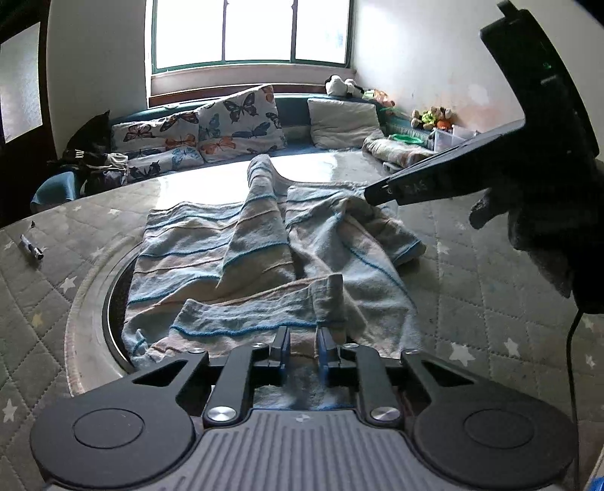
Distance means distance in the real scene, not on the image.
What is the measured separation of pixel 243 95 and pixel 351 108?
0.842 m

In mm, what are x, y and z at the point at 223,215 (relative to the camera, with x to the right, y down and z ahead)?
(-105, -65, 347)

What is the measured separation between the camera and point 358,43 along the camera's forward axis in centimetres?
232.4

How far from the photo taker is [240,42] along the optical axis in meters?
2.062

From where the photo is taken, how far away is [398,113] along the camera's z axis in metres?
2.100

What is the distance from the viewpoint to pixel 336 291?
0.617ft

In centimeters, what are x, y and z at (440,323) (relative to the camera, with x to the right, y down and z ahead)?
(11.8, 5.0, 22.5)

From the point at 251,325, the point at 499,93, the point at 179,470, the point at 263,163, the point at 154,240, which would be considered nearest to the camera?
the point at 179,470

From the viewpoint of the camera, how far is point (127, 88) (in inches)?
54.10

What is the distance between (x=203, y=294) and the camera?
23.2cm

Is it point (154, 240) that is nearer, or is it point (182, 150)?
point (154, 240)

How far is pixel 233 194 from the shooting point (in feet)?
1.354

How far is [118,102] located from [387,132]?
2.131 meters

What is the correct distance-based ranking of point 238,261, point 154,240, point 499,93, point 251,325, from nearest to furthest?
point 251,325, point 238,261, point 154,240, point 499,93

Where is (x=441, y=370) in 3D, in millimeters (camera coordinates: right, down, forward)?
(46, 35, 83)

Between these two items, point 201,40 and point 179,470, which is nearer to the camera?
point 179,470

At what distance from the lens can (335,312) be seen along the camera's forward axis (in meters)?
0.181

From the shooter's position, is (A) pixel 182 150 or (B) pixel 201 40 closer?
(A) pixel 182 150

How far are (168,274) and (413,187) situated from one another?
0.225 meters

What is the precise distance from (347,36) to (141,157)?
2575 mm

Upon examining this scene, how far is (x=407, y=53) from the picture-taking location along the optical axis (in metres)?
1.856

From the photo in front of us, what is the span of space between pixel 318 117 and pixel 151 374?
7.115ft

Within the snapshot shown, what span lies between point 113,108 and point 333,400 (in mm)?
2189
